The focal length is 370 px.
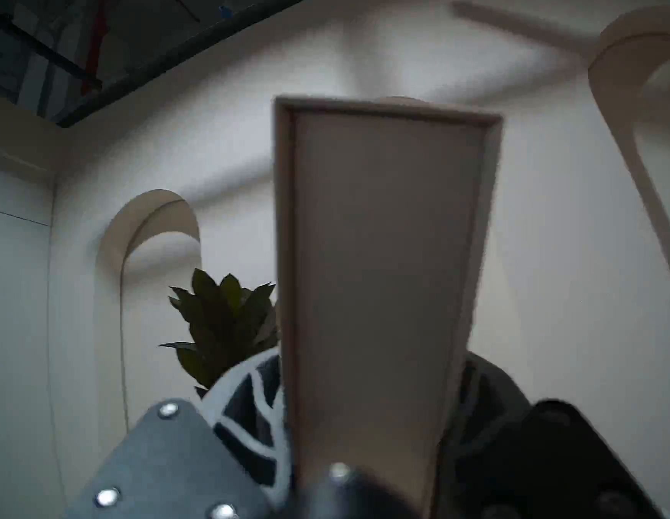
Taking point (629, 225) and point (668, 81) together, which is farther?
point (668, 81)

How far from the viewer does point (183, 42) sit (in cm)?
205.0

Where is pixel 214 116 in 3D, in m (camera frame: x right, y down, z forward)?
(-0.636, -0.735, 1.905)

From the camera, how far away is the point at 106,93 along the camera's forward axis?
2268 mm

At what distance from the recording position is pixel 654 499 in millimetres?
899

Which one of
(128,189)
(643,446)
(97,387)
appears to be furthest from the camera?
(128,189)

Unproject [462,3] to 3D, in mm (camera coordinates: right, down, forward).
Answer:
(555, -1146, 1475)

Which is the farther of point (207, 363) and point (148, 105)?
point (148, 105)

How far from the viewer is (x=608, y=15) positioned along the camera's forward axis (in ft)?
3.94

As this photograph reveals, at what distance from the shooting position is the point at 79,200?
2.22m

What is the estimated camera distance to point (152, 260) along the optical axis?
2126 millimetres

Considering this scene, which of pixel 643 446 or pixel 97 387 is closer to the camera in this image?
pixel 643 446

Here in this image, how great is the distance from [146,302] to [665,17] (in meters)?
2.89

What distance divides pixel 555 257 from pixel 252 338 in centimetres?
108.4

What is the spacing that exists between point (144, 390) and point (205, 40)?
1987mm

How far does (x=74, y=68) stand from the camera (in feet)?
6.18

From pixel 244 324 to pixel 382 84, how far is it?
44.86 inches

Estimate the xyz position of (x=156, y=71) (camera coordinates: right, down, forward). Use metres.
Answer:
(-1.125, -1.154, 2.201)

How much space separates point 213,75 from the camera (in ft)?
6.51

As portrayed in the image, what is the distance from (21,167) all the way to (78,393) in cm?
139.0

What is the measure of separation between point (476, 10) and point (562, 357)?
145.8 centimetres

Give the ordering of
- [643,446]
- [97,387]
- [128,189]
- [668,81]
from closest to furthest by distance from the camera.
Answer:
[643,446] → [668,81] → [97,387] → [128,189]

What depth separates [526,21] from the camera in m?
1.34
